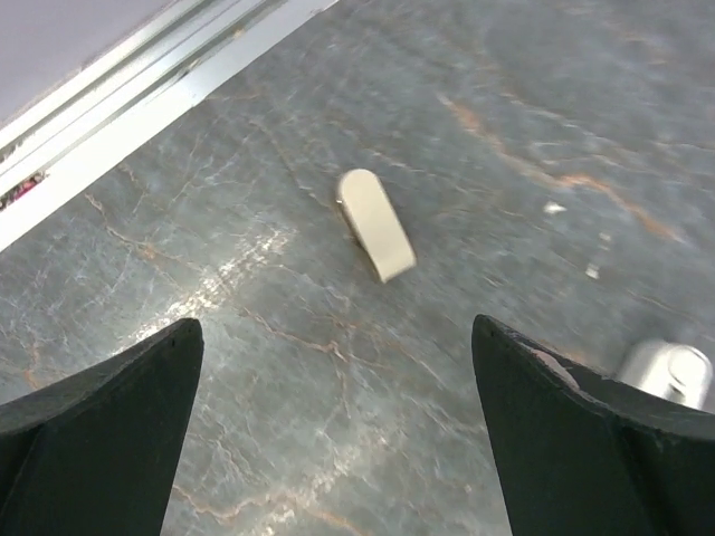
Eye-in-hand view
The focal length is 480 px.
### Does the gap between the lens and pixel <566, 42> exceed 60 centimetres? Yes or no?
No

### Tell me if pixel <344, 268> is nearer to the camera than 62 centimetres. Yes or no?
Yes

### How far away does pixel <570, 40> sit from the point where this was shot in cm?
30.8 centimetres

### Camera distance of pixel <323, 219> in cm?
29.1 centimetres

